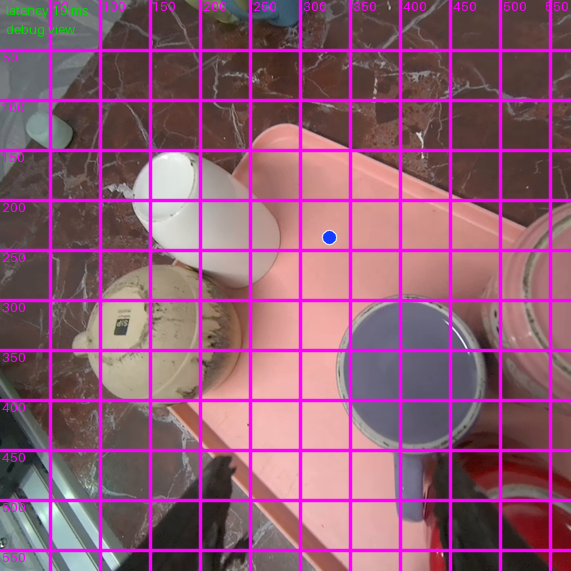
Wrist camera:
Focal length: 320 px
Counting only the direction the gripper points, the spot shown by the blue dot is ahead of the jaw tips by 0.217 m.
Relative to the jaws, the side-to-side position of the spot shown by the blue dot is 0.003 m left.
